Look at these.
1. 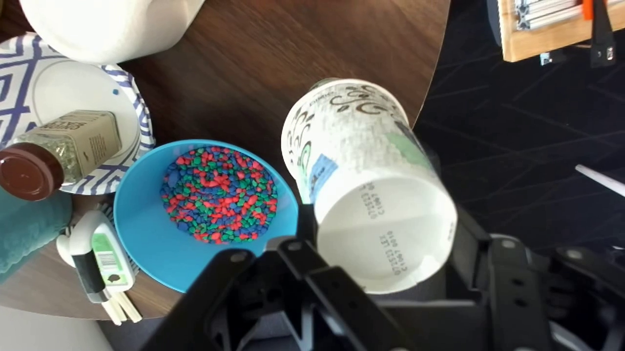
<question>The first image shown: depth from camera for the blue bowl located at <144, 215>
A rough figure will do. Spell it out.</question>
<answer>Three hundred sixty-three millimetres</answer>
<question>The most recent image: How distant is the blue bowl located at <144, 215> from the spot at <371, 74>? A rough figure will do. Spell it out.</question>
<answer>Two hundred sixty-seven millimetres</answer>
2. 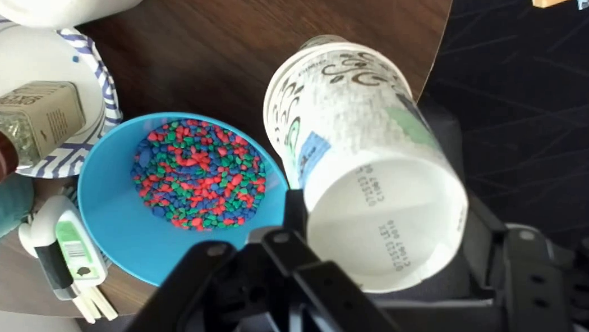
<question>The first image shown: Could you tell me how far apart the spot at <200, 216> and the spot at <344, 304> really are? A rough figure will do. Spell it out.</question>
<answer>Three hundred twenty-eight millimetres</answer>
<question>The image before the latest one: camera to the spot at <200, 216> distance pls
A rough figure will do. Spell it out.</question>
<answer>Three hundred eighty-eight millimetres</answer>
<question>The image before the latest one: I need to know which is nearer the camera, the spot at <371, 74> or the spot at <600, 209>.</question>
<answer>The spot at <371, 74></answer>
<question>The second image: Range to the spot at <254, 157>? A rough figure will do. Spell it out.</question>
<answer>Three hundred seventy-four millimetres</answer>
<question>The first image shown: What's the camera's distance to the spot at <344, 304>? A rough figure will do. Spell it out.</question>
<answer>Eighty-seven millimetres</answer>
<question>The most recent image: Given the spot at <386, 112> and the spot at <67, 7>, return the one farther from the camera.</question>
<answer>The spot at <67, 7></answer>
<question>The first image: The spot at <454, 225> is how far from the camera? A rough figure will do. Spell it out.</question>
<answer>One hundred fifty millimetres</answer>
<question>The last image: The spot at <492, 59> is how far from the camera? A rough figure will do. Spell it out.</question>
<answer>One thousand three hundred seventy millimetres</answer>
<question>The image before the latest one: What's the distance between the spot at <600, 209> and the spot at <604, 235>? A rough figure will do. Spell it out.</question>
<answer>One hundred sixty-three millimetres</answer>
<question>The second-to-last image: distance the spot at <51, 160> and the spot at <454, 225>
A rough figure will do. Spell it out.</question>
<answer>Two hundred eighty-five millimetres</answer>
